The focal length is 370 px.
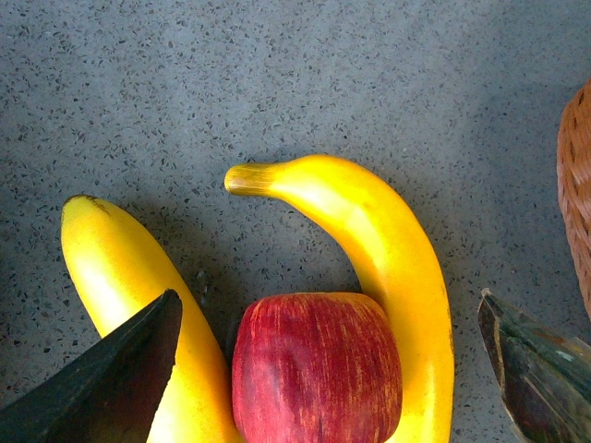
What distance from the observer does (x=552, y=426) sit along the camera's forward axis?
75mm

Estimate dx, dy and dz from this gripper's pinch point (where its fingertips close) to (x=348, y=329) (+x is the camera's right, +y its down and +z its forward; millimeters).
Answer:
(11, 16, 32)

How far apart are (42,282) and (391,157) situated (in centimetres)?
19.9

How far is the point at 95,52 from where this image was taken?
197mm

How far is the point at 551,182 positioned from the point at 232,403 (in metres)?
0.250

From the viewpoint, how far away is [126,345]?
7.5 centimetres

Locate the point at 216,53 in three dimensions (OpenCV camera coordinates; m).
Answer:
(-0.046, -0.101, 0.213)

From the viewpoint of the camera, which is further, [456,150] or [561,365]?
[456,150]

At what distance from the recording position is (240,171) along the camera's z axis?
0.626ft

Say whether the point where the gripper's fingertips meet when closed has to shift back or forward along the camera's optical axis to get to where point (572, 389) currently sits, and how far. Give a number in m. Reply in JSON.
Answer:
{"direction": "back", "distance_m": 0.031}

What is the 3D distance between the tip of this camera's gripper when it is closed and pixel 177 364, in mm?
77

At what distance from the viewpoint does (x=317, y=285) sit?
0.201 m

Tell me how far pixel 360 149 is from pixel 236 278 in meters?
0.106

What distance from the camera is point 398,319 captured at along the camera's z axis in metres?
0.172

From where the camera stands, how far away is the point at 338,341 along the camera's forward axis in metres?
0.131

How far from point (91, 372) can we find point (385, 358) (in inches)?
3.99

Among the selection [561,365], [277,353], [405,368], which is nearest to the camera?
[561,365]

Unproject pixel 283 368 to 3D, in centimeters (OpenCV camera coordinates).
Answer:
(-0.4, 5.0, 12.8)

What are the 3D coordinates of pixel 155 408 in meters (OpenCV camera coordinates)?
(-0.033, 0.043, 0.087)

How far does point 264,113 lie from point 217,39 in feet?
0.172

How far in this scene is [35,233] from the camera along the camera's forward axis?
0.173 meters

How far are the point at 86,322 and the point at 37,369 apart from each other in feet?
0.088

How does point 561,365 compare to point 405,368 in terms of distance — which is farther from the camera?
point 405,368

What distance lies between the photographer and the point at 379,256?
0.176 metres

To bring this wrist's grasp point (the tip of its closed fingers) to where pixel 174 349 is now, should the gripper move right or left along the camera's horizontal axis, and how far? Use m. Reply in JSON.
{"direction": "left", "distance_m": 0.040}

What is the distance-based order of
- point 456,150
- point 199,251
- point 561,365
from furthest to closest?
point 456,150 > point 199,251 > point 561,365

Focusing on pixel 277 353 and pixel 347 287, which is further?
pixel 347 287
